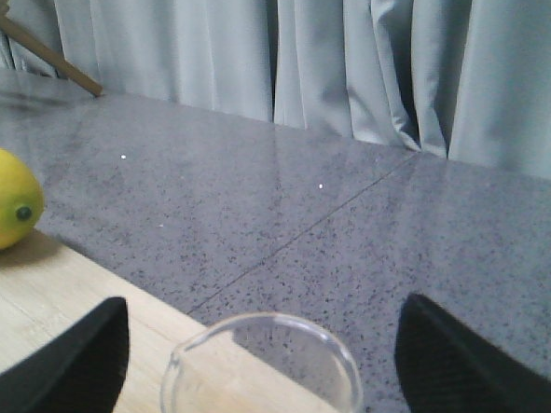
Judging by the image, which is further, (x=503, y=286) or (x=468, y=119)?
(x=468, y=119)

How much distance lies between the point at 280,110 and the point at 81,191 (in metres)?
0.28

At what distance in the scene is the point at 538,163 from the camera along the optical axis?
1.427ft

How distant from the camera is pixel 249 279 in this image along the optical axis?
0.937ft

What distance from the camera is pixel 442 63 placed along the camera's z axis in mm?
437

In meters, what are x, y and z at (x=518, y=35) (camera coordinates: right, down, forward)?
(0.211, -0.148, 0.399)

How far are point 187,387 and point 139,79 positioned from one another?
64.8cm

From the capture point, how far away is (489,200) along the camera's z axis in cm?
38.2

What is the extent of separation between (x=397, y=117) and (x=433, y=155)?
54 mm

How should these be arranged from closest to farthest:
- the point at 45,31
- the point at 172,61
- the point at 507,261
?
1. the point at 507,261
2. the point at 172,61
3. the point at 45,31

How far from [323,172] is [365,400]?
26.6 cm

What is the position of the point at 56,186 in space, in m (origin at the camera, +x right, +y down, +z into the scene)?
(-0.201, -0.018, 0.419)

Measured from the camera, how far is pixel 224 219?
0.36 meters

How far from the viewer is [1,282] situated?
0.25 metres

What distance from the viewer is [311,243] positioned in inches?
12.74

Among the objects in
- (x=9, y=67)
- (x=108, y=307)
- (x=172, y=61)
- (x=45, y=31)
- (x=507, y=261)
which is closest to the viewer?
(x=108, y=307)

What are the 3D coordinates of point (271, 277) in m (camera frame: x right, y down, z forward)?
(-0.002, 0.044, 0.286)

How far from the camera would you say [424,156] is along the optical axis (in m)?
0.48

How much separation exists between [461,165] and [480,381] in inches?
16.08

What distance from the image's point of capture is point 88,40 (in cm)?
77.6

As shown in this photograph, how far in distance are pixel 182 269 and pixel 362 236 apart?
13.0 centimetres

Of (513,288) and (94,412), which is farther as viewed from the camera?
(513,288)

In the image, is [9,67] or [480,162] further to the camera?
[9,67]
